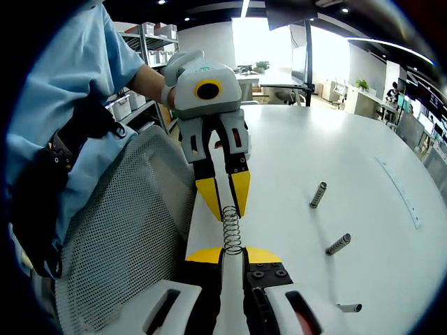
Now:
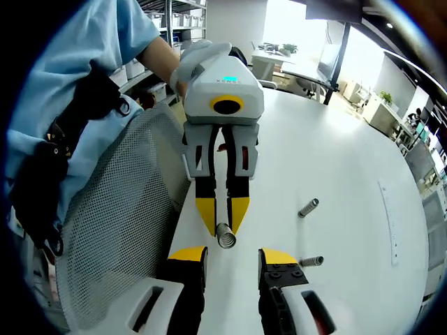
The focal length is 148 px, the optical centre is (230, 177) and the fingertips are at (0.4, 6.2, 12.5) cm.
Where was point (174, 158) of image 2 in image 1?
[175, 183]
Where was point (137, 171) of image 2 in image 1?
[140, 194]
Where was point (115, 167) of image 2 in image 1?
[116, 188]
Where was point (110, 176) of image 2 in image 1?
[111, 197]
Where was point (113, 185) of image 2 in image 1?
[115, 206]
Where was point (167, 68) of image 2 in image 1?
[157, 88]
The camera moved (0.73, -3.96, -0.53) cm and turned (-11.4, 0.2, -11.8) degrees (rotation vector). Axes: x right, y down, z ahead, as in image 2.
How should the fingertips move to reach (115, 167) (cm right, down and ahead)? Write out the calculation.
In image 1: (116, 188)
Lens distortion: large, but it mostly cancels out here
With the camera's turn undone = (116, 188) rotated by (11.4, -0.2, 11.8) degrees = (116, 134)
Disparity in y = 134 − 167 = -33 px
Pixels from centre = 134 − 177 = -43 px
Depth = (focal length × move down − pixels from centre × move ahead) ÷ disparity = (148 × (-3.96) − (-43) × (-0.53)) ÷ (-33) = (-586.08 − 22.79) ÷ (-33) = -608.87 ÷ (-33) = 18.5 cm
Right of the camera ≈ -18.4 cm
Down from the camera ≈ -1.7 cm
Offset = (right, down, depth) − fingertips = (-18.4, -1.7, 18.5) − (0.4, 6.2, 12.5) = (-18.8, -7.9, 6.0) cm
Would the fingertips close on that exact spot? no
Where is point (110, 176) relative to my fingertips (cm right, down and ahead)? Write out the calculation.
In image 1: (111, 197)
Lens distortion: large, but it mostly cancels out here
With the camera's turn undone = (111, 197) rotated by (11.4, -0.2, 11.8) degrees = (110, 143)
Disparity in y = 143 − 176 = -33 px
Pixels from centre = 143 − 177 = -34 px
Depth = (focal length × move down − pixels from centre × move ahead) ÷ disparity = (148 × (-3.96) − (-34) × (-0.53)) ÷ (-33) = (-586.08 − 18.02) ÷ (-33) = -604.1 ÷ (-33) = 18.3 cm
Right of the camera ≈ -19.4 cm
Down from the camera ≈ -0.2 cm
Offset = (right, down, depth) − fingertips = (-19.4, -0.2, 18.3) − (0.4, 6.2, 12.5) = (-19.8, -6.4, 5.8) cm
Would the fingertips close on that exact spot? no
